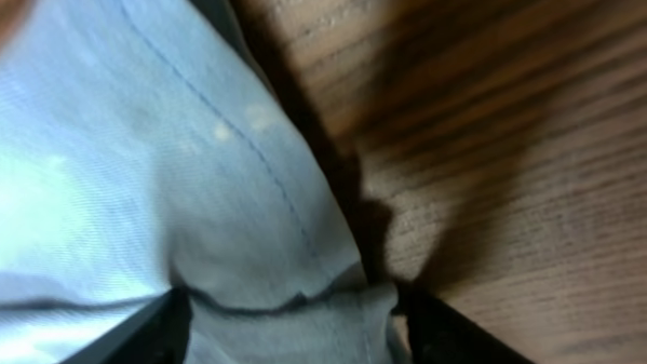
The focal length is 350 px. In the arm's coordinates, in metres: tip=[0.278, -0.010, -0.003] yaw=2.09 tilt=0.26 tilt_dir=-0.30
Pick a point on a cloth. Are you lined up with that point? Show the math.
Cloth: at (142, 186)
Spot straight below the gripper: (297, 308)
Error right in the image ≈ -0.038 m
Error up in the image ≈ 0.034 m
Image right, in the arm's axes = (cos(yaw), sin(yaw)) = (cos(2.09), sin(2.09)) = (-0.496, 0.868)
Image up, in the arm's axes = (-sin(yaw), cos(yaw)) = (-0.868, -0.496)
Move = error right × image right + error up × image up = -0.038 × (-0.496, 0.868) + 0.034 × (-0.868, -0.496) = (-0.011, -0.050) m
New position = tip + move = (0.278, -0.010) + (-0.011, -0.050) = (0.267, -0.060) m
Length of the move = √((-0.011)² + (-0.050)²) = 0.051 m
Lined up (within 0.02 m)? 0.051 ≥ 0.02, so no
